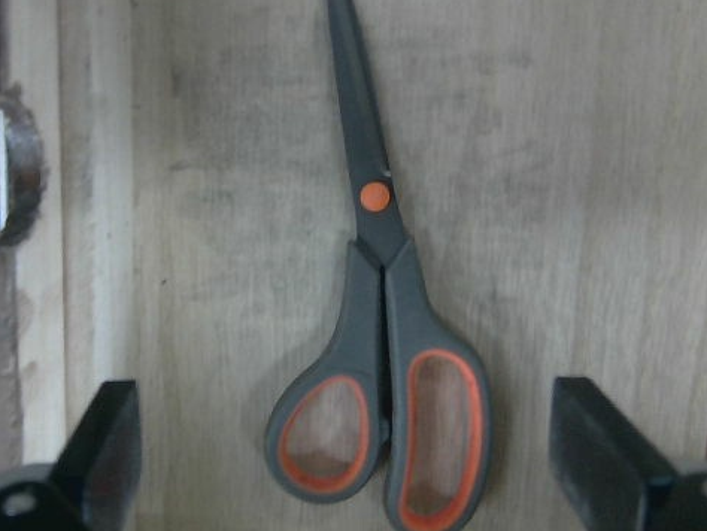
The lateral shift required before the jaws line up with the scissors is 2.0 centimetres right.
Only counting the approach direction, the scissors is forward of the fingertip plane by 7.2 centimetres.
